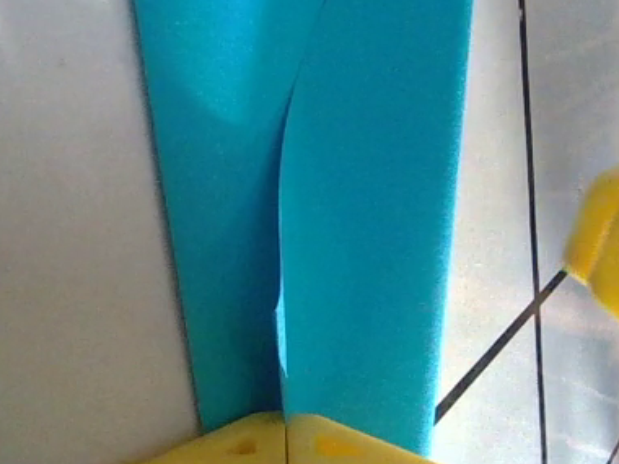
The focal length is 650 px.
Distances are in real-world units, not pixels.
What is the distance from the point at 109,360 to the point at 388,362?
0.147 ft

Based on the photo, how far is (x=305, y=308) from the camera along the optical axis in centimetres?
9.6

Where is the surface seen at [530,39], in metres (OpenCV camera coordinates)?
(0.055, -0.048, 0.163)

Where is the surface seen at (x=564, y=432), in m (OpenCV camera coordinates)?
(0.082, 0.065, 0.215)

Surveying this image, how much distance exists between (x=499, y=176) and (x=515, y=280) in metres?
0.03

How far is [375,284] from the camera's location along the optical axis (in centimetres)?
10.0

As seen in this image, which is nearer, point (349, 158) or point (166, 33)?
point (166, 33)

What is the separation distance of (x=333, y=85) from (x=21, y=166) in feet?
0.15

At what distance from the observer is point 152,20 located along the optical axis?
7.4 cm

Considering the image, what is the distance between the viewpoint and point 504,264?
0.537ft

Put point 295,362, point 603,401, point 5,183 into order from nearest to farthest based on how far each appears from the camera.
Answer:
point 5,183 < point 295,362 < point 603,401

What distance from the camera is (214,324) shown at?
87mm

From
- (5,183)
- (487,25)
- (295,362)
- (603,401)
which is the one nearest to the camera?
(5,183)

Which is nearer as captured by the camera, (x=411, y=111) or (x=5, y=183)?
(x=5, y=183)

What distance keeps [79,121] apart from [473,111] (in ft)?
0.32

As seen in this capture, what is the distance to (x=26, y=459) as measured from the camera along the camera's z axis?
69 millimetres

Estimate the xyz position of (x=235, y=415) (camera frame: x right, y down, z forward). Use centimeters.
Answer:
(-1.1, 2.6, 9.1)

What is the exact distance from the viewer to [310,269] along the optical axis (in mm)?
95

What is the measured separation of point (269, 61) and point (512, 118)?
91mm

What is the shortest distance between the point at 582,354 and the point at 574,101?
85 mm

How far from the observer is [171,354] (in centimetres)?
8.4

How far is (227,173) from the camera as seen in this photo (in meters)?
0.08

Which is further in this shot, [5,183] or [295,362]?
[295,362]
